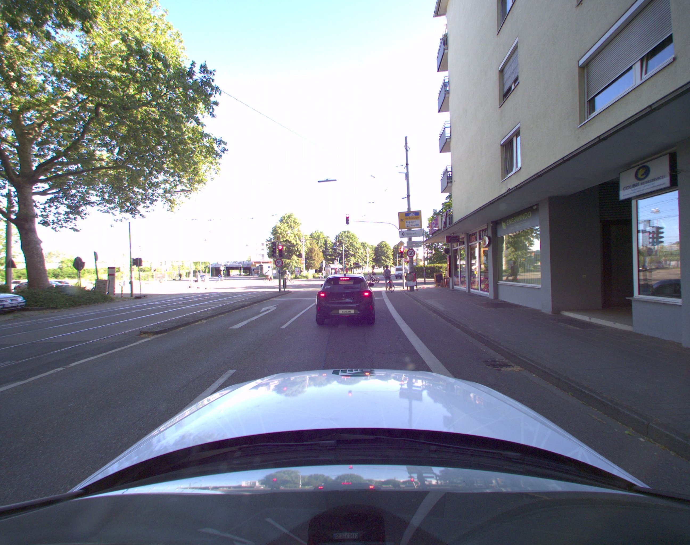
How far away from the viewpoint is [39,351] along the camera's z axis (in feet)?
17.0

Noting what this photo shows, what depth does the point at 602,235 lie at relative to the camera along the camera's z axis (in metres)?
7.12

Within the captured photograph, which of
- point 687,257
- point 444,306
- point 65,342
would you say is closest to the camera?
point 687,257

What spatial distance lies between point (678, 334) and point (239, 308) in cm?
1178

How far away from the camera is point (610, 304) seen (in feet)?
23.3

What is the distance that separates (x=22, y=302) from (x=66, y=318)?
5092mm

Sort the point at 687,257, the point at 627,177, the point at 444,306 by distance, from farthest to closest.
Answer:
1. the point at 444,306
2. the point at 627,177
3. the point at 687,257

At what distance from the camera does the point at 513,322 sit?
633cm

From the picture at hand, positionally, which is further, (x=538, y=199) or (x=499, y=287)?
(x=499, y=287)

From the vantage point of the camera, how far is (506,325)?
612 cm

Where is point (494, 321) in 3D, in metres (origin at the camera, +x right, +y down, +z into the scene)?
(3.72, 1.27, 6.63)

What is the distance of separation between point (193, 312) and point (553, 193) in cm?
1247

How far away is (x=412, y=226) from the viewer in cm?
1747

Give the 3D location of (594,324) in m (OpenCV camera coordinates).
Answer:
(5.39, 1.16, 5.69)

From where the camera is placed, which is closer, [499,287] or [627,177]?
[627,177]

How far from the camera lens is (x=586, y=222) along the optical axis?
6942 millimetres

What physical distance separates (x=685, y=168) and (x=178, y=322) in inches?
434

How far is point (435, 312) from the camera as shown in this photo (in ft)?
29.4

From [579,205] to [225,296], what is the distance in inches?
698

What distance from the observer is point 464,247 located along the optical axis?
13.9m

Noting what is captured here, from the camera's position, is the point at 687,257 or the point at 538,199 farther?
the point at 538,199

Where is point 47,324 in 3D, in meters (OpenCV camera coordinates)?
(-9.87, 1.73, 8.42)

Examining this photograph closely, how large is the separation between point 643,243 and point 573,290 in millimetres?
2529
